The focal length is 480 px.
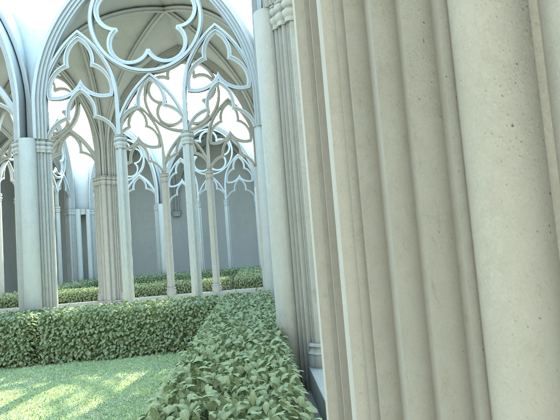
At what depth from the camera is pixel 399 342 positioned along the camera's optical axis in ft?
2.76

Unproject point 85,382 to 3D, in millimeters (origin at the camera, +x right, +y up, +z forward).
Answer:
(-2633, -2337, 6569)

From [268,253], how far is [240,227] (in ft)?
57.2

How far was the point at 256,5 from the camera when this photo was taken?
9030 mm

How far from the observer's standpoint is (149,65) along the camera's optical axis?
46.3ft

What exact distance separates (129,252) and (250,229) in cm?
1743

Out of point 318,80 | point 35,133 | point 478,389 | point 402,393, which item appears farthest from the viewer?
point 35,133

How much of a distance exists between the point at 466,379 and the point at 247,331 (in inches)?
150

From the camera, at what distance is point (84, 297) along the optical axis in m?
14.0

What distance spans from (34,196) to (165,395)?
24.1ft

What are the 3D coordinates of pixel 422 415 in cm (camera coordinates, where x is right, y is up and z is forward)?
(24, -35, 82)

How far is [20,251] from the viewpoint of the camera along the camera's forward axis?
902cm

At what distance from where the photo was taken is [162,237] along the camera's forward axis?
2185 centimetres

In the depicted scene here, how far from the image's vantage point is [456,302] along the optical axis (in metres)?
0.81

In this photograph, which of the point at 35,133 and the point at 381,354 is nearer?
the point at 381,354

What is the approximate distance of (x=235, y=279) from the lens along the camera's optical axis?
46.3 ft

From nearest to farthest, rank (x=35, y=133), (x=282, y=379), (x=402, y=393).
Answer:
(x=402, y=393)
(x=282, y=379)
(x=35, y=133)

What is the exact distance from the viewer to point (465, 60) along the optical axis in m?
0.77

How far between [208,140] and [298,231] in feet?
33.1

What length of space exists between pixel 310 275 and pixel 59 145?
11793 millimetres

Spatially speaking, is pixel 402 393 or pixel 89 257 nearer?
pixel 402 393

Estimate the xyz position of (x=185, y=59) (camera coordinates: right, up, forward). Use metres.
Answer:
(-1.86, 2.95, 9.52)

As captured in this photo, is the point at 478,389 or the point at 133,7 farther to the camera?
the point at 133,7
